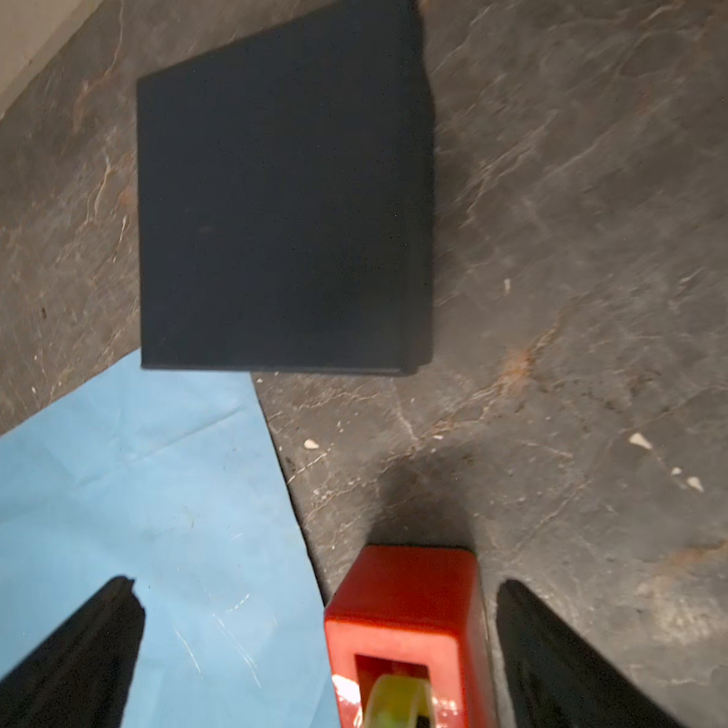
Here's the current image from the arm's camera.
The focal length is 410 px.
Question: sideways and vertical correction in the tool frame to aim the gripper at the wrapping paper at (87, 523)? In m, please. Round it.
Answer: Left by 0.19 m, down by 0.17 m

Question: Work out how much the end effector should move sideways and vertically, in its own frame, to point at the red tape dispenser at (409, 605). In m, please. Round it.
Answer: Right by 0.04 m, down by 0.07 m

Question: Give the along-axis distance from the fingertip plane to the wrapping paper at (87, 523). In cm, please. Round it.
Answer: Around 18 cm

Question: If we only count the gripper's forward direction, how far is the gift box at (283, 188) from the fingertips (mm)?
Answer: Around 113 mm

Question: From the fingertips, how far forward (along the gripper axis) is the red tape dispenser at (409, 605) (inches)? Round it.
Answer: Around 2 in

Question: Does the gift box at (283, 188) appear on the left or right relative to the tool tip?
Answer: Left

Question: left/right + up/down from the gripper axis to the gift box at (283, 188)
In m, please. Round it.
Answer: Left by 0.02 m, up by 0.07 m

